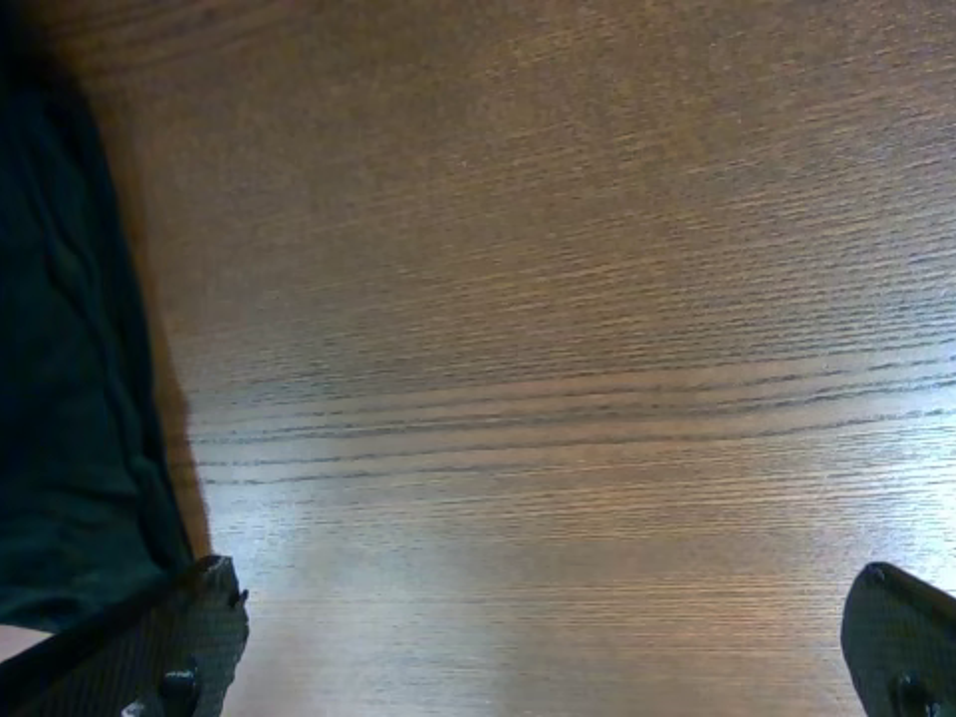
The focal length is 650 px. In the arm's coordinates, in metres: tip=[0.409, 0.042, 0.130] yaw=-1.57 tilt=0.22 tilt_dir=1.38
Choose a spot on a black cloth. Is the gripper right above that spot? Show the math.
Black cloth: at (46, 524)
Spot straight below the gripper: (634, 306)
Gap right in the image ≈ -0.289 m
Gap up in the image ≈ -0.136 m
Image right, in the arm's axes = (cos(yaw), sin(yaw)) = (cos(-1.57), sin(-1.57)) = (0.001, -1.000)
Image up, in the arm's axes = (-sin(yaw), cos(yaw)) = (1.000, 0.001)
Move = gap right * image right + gap up * image up = -0.289 * (0.001, -1.000) + (-0.136) * (1.000, 0.001) = (-0.136, 0.289) m
Target = tip + move = (0.409, 0.042) + (-0.136, 0.289) = (0.273, 0.331) m
Length of the move = sqrt((-0.136)^2 + 0.289^2) = 0.319 m
Lined up (within 0.02 m)? 0.319 >= 0.02, so no
